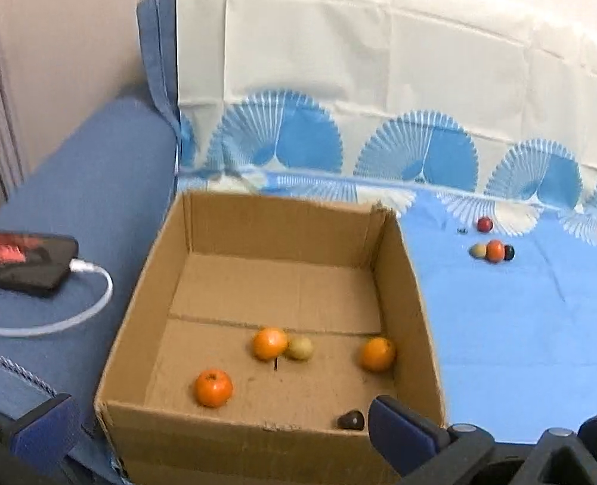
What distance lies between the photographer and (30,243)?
384 mm

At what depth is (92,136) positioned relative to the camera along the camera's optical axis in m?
0.658

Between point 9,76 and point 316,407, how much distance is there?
1.084 meters

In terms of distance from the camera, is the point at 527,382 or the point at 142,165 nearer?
the point at 527,382

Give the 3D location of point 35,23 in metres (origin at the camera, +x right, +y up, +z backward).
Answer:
(-0.609, 0.563, -0.850)

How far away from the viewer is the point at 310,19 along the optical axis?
0.767 metres

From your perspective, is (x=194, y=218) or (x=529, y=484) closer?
(x=529, y=484)

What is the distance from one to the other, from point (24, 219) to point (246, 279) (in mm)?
299

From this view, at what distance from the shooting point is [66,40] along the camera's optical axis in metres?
0.886

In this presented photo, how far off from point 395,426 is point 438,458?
3.0 cm

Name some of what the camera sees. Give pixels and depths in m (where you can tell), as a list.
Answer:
- cardboard box (256, 453): 0.322 m
- phone (0, 263): 0.353 m
- blue cloth (566, 347): 0.582 m
- white cable (42, 329)
- small pale fruit (300, 348): 0.487 m
- small dark fruit (351, 420)

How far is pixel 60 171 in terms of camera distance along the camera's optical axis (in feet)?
1.794

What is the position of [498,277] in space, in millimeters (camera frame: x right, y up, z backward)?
(345, -52, -703)

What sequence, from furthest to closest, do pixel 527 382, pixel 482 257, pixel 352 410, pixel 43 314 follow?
pixel 482 257 → pixel 527 382 → pixel 352 410 → pixel 43 314

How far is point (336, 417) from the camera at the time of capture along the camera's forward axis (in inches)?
17.09

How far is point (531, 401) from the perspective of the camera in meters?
0.500

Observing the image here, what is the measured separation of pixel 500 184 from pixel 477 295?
1.226 feet

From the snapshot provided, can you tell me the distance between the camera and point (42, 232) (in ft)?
1.402
